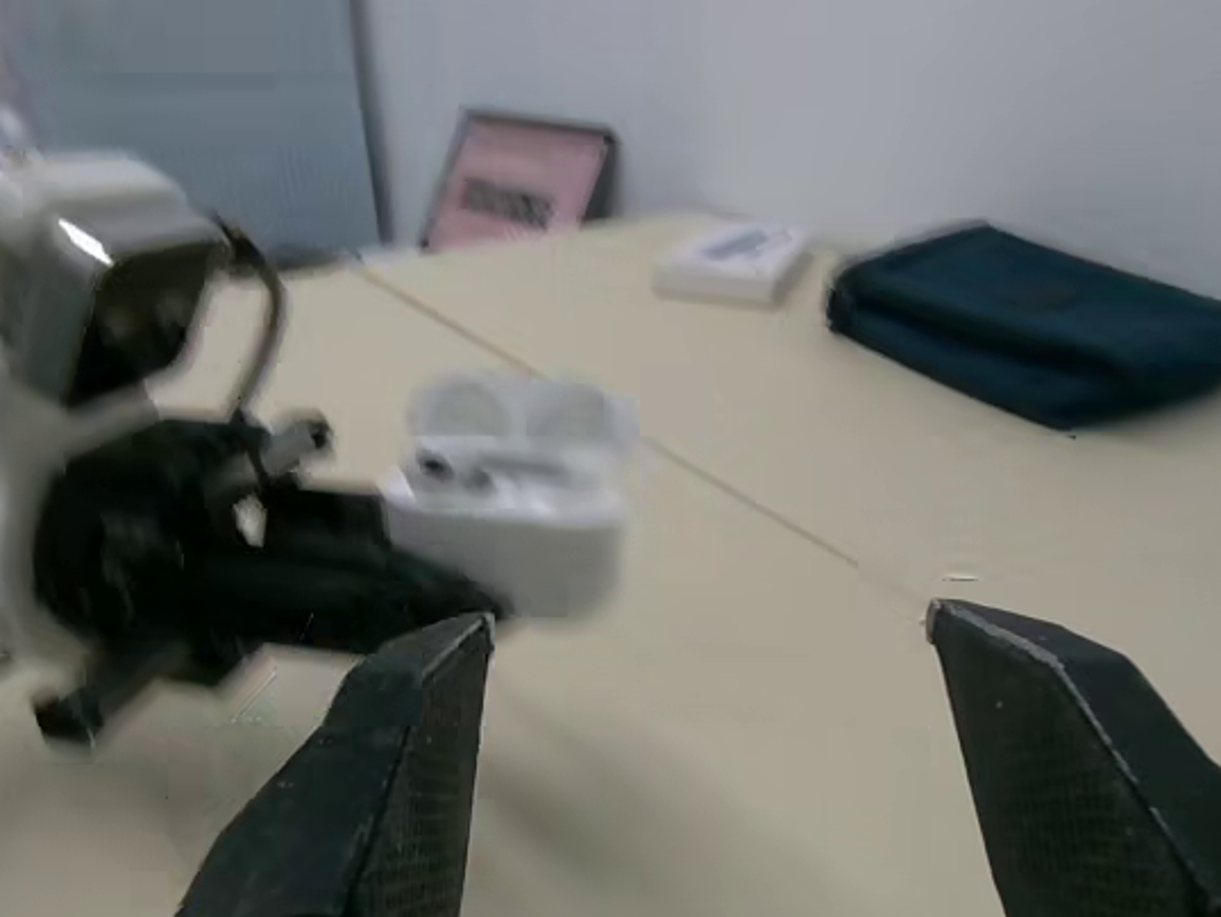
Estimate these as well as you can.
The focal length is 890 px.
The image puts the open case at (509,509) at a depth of 187 mm.
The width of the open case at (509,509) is 55 mm.
